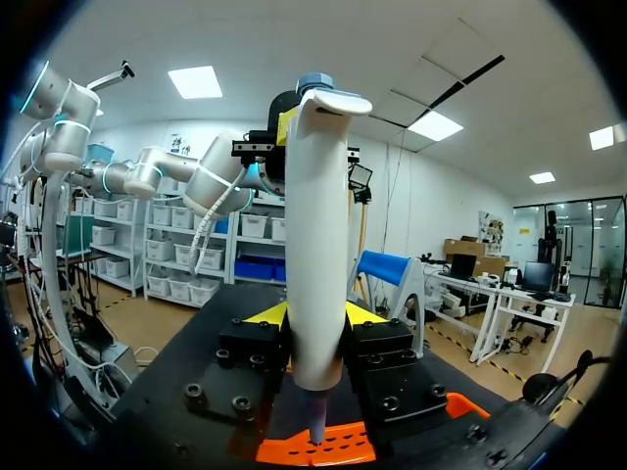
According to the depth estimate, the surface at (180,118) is 2.38 m from the camera.
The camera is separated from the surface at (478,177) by 3.47 m.
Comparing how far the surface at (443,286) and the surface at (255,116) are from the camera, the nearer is the surface at (255,116).
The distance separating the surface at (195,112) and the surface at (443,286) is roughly 4.74 m.
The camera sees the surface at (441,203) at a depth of 3.20 m.
